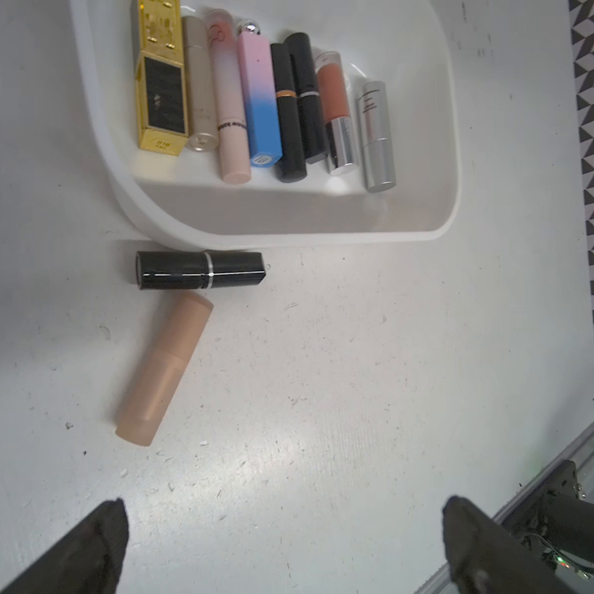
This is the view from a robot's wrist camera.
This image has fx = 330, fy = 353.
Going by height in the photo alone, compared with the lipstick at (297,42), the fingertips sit lower.
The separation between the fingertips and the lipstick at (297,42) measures 28 cm.
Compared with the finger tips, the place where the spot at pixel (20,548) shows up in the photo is lower.
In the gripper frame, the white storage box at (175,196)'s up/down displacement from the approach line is 6 cm up.
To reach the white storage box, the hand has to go left.
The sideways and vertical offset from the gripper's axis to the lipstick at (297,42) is 2 cm right and 15 cm up.
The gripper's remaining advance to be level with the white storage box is 16 cm.
